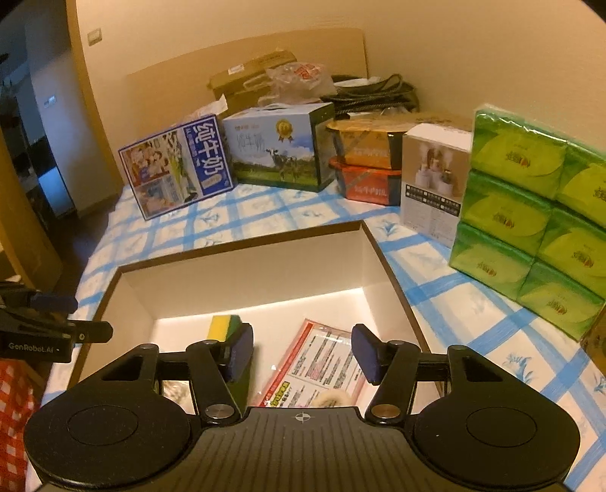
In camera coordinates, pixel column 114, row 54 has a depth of 92 cm.
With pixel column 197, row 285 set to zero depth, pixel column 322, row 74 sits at 60 cm.
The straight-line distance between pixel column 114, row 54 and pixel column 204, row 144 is 110 cm.
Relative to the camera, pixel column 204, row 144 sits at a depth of 67 cm.
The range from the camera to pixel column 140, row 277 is 35 cm.
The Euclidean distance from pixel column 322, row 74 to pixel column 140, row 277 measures 105 cm.
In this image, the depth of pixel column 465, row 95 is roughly 84 cm.
